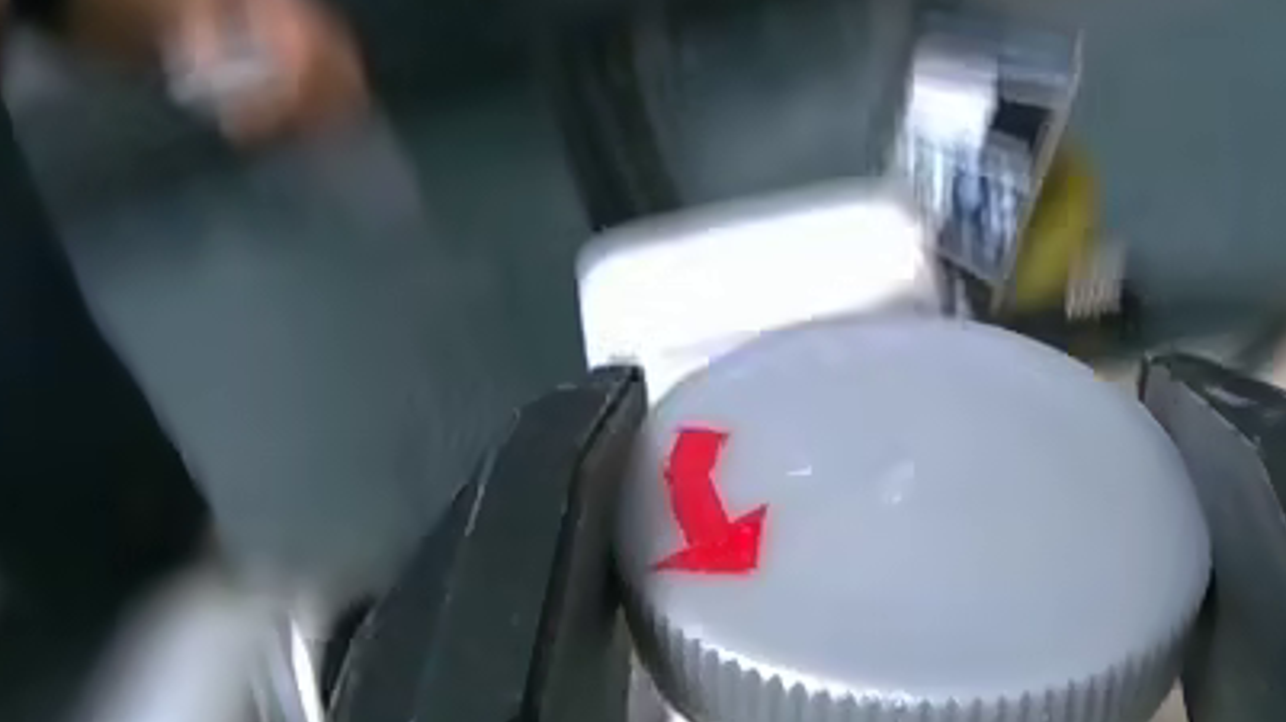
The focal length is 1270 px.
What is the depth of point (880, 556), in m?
0.104
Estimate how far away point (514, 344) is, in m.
1.301
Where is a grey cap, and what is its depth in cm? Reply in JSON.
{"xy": [915, 547], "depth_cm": 10.5}
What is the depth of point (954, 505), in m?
0.109
